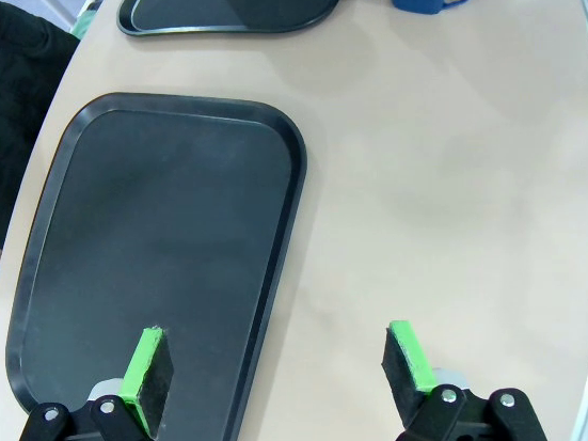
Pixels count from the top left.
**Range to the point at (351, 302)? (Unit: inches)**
11.2in

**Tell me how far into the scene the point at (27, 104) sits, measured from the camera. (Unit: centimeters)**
41.4cm

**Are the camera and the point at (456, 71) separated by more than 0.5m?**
no

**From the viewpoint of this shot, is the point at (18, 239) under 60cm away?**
yes

